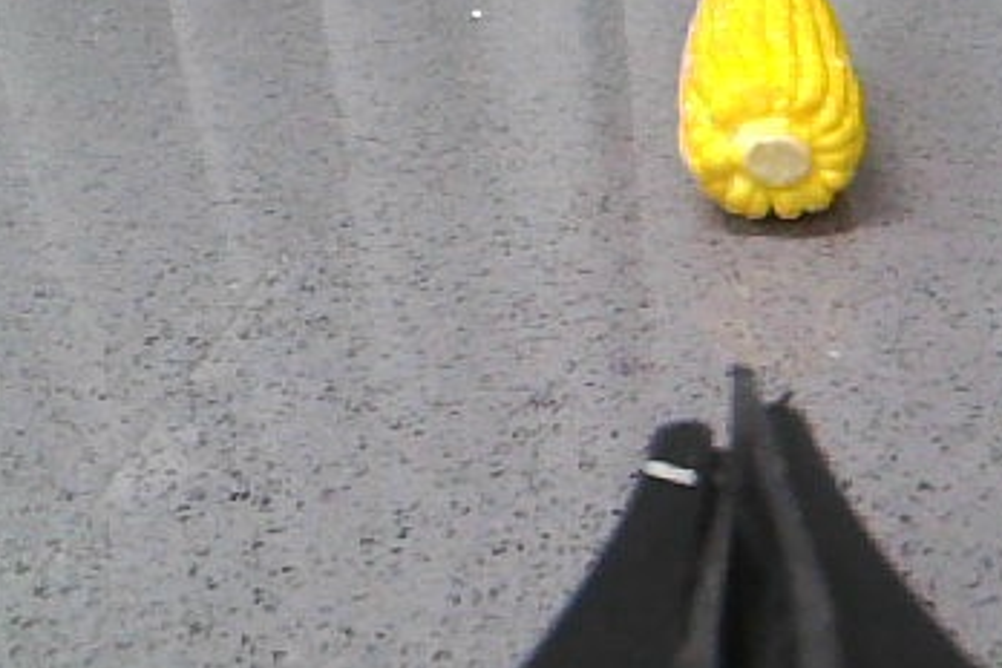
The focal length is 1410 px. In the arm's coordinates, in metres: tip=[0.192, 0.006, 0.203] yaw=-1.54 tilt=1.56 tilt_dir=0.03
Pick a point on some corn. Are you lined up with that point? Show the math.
Corn: pixel (775, 84)
Where the gripper would land if lowered vertically: below the picture
Offset right in the picture ≈ 0.007 m
Offset up in the picture ≈ 0.252 m
Picture right, in the arm's axes = (cos(yaw), sin(yaw)) = (cos(-1.54), sin(-1.54)) = (0.031, -1.000)
Picture up, in the arm's axes = (-sin(yaw), cos(yaw)) = (1.000, 0.031)
Move = offset right × picture right + offset up × picture up = 0.007 × (0.031, -1.000) + 0.252 × (1.000, 0.031) = (0.252, 0.001) m
Goal = tip + move = (0.192, 0.006) + (0.252, 0.001) = (0.444, 0.007) m
Length of the move = √(0.252² + 0.001²) = 0.252 m
Lined up (within 0.02 m)? 0.252 ≥ 0.02, so no
